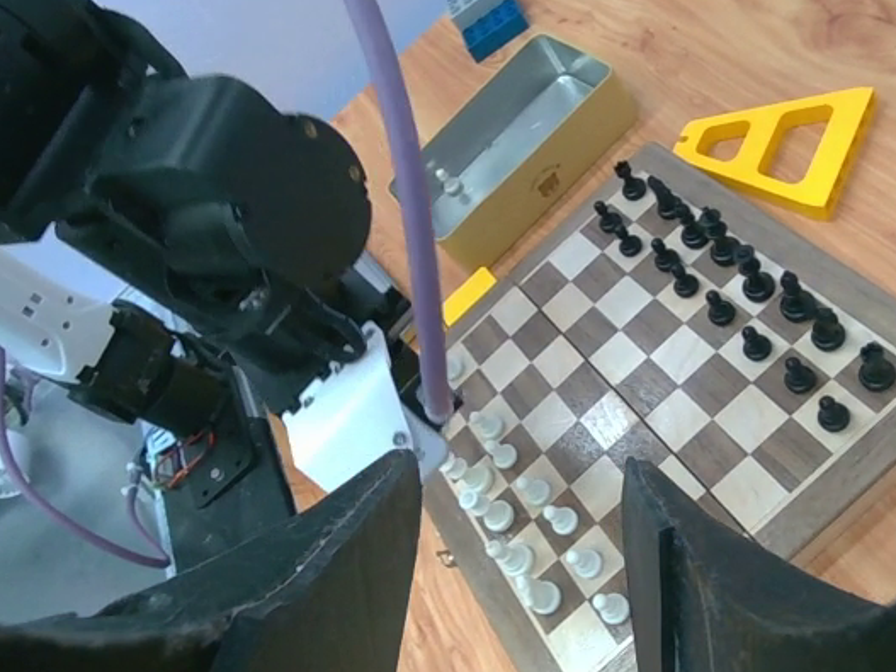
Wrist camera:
Find the depth of the board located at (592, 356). Use mm.
Answer:
468 millimeters
Is the yellow triangle leftward or rightward of the gripper?
Answer:
right
how much distance between gripper fingers and the yellow block located at (476, 288)
Use mm.
Answer:
413 millimeters
Please say distance from gripper finger tip until the small white pawn located at (611, 606). Use mm.
Answer:
257 millimeters
How far to go forward till I'm level with the yellow triangle, in mm?
Answer:
358 millimeters
